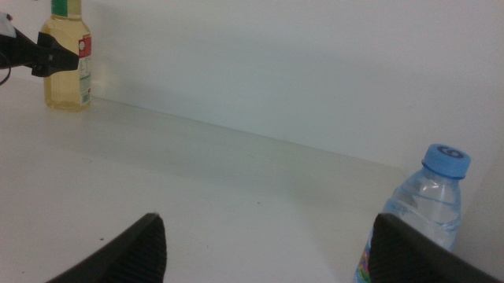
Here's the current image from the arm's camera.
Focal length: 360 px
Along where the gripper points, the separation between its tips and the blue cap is 0.133 meters.
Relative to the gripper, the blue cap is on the right.
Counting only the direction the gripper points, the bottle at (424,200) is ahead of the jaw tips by 0.139 meters.
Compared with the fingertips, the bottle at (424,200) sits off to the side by 0.123 meters to the right.
